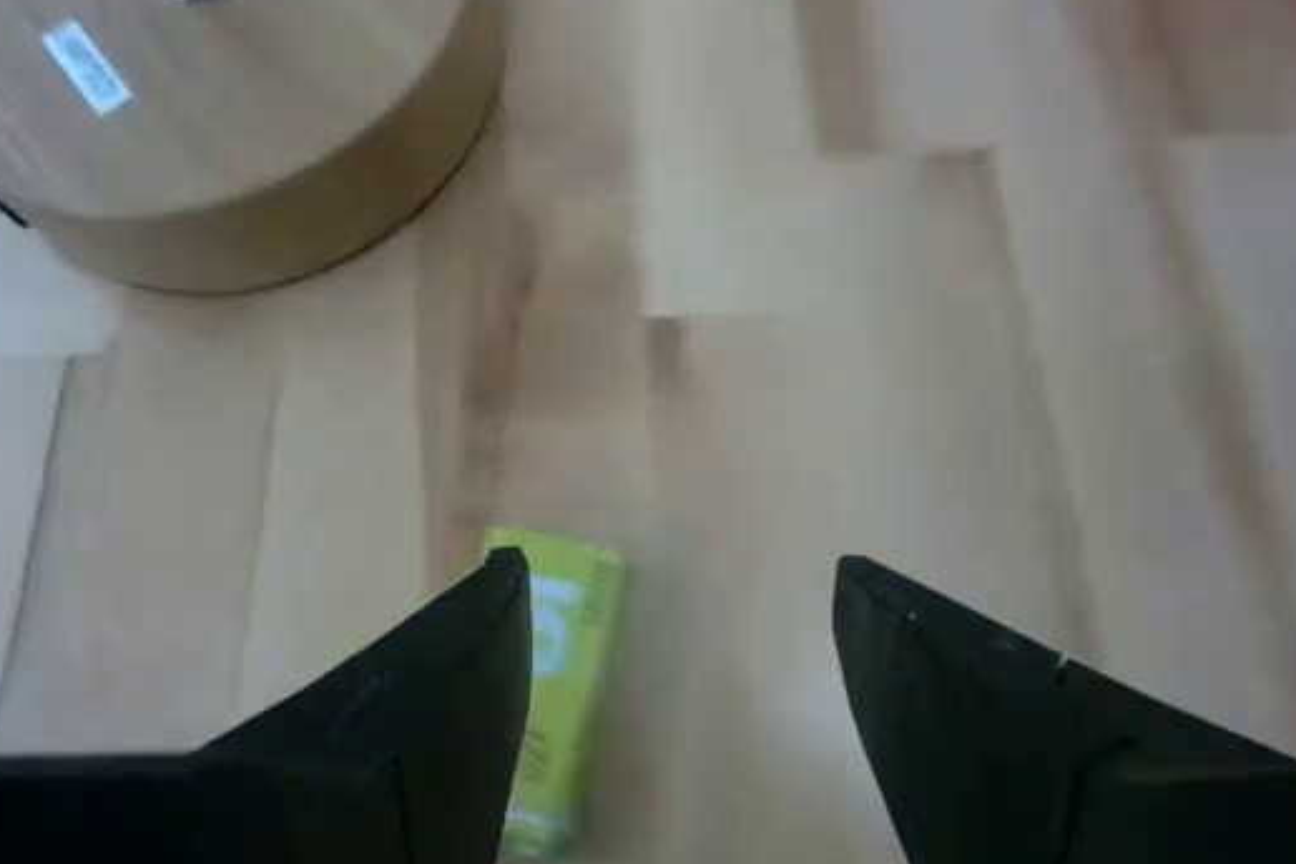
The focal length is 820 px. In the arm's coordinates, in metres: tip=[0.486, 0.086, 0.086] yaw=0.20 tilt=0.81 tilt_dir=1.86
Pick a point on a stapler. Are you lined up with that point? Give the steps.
Stapler: at (556, 696)
Where the gripper would land if it went straight down: (695, 692)
Error right in the picture ~ -0.028 m
Error up in the picture ~ -0.003 m
Picture right, in the arm's axes = (cos(yaw), sin(yaw)) = (cos(0.20), sin(0.20)) = (0.980, 0.199)
Picture up, in the arm's axes = (-sin(yaw), cos(yaw)) = (-0.199, 0.980)
Move = error right * picture right + error up * picture up = -0.028 * (0.980, 0.199) + (-0.003) * (-0.199, 0.980) = (-0.027, -0.009) m
Goal = tip + move = (0.486, 0.086) + (-0.027, -0.009) = (0.459, 0.077) m
Length of the move = sqrt((-0.027)**2 + (-0.009)**2) = 0.028 m
Lined up (within 0.02 m)? 0.028 >= 0.02, so no
